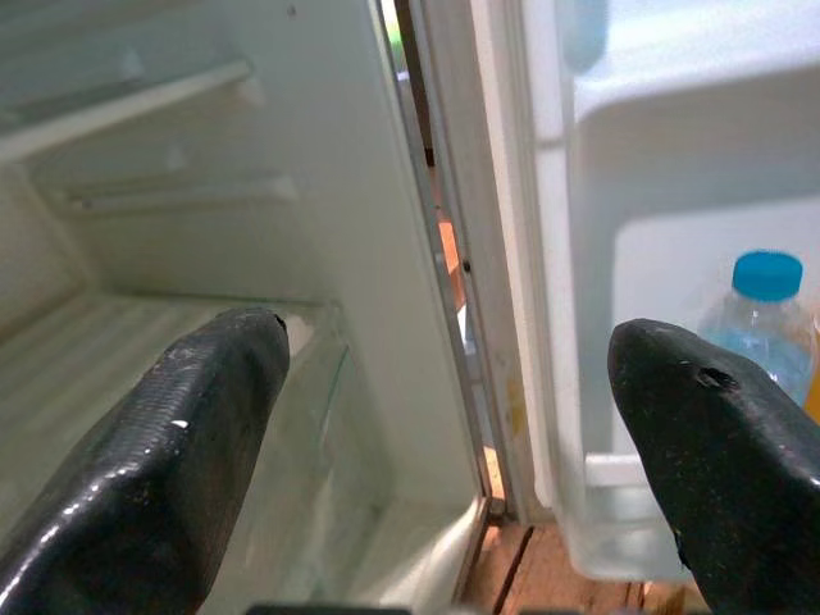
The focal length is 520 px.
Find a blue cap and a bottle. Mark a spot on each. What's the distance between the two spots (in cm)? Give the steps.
Blue cap: pixel (766, 276), depth: about 26.3 cm
Bottle: pixel (759, 320), depth: about 28.7 cm
Gap in the image plane: about 2.6 cm
Depth gap = 28.7 - 26.3 = 2.4 cm
Straight-line distance = sqrt(gap in the image plane^2 + depth gap^2) = sqrt(2.6^2 + 2.4^2) = 3.5 cm
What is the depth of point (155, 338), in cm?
36.8
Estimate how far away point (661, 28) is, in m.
0.222
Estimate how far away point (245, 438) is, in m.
0.081
